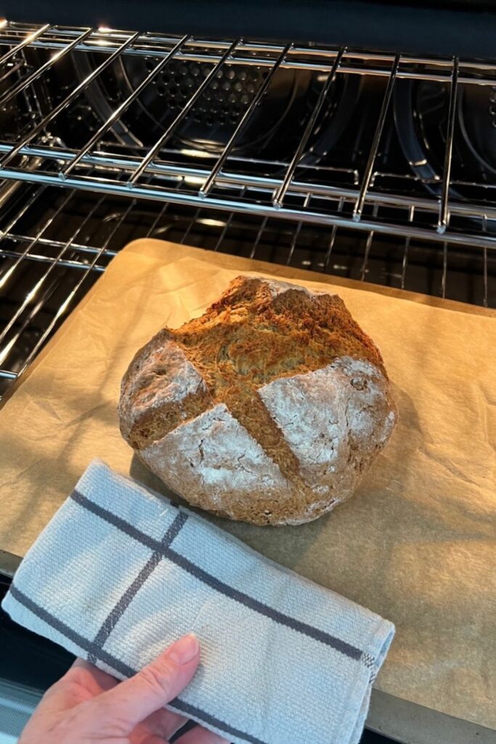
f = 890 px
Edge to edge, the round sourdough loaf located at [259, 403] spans 20 cm.
